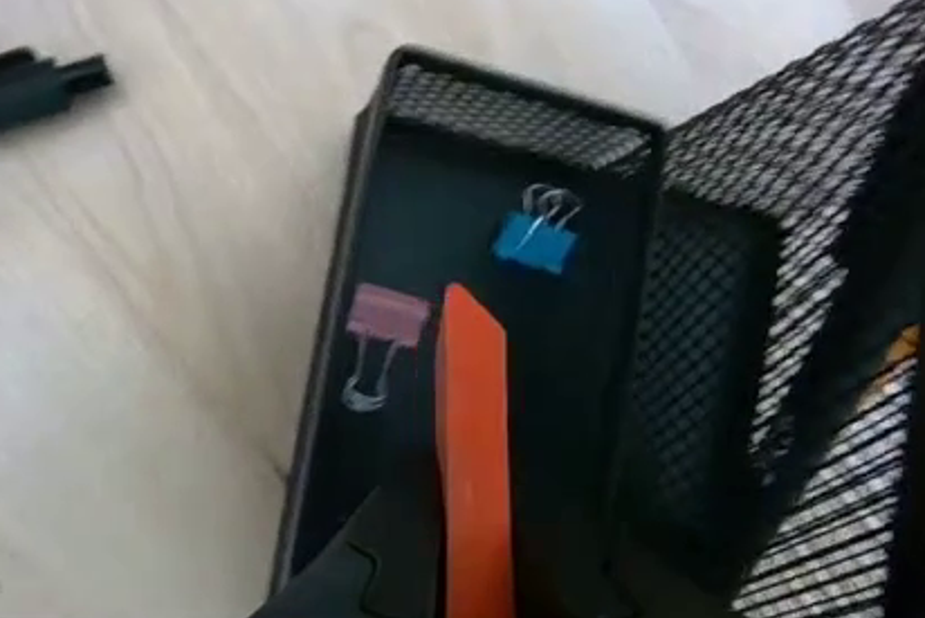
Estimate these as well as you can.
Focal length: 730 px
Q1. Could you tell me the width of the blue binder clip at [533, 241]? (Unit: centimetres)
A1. 1.6

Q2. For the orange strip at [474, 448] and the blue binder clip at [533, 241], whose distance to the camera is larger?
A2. blue binder clip

